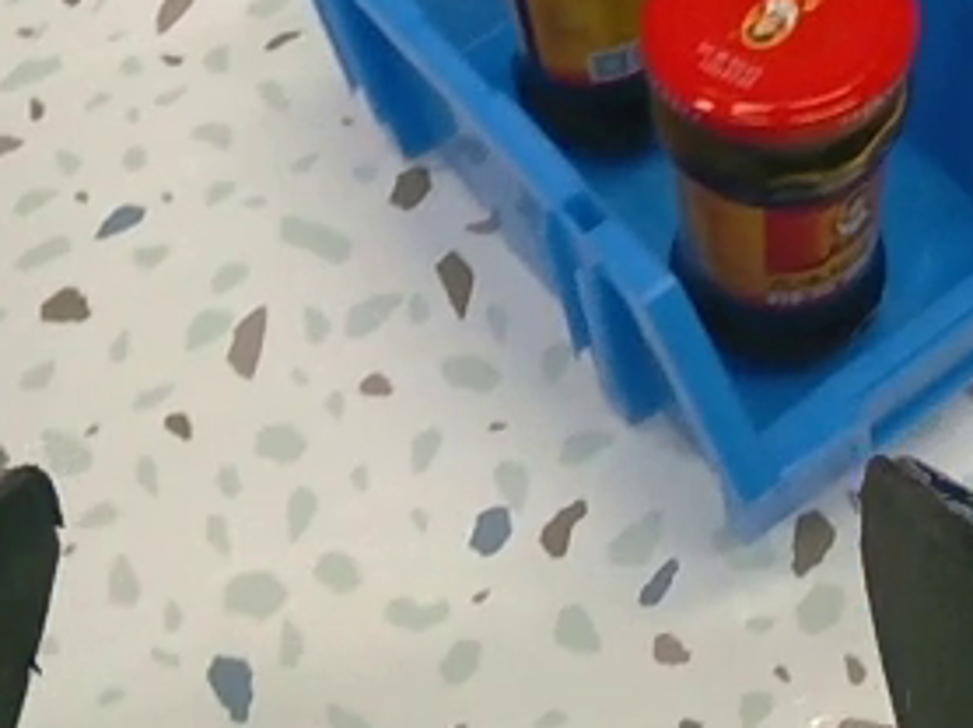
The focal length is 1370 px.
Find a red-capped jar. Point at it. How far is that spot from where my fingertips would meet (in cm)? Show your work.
Where the fingertips would meet: at (461, 485), depth ~ 14.8 cm
Red-capped jar: at (782, 19), depth ~ 32.5 cm
Forward = object depth - fingertip depth = 32.5 - 14.8 = 17.7 cm
Right of the fingertips ~ 6.7 cm
Down from the fingertips ~ -8.2 cm
Distance = sqrt(forward**2 + right**2 + down**2) = sqrt(17.7**2 + 6.7**2 + (-8.2)**2) = 20.6 cm
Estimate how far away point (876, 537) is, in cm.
14.1
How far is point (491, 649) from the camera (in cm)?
39.7
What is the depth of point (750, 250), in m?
0.37
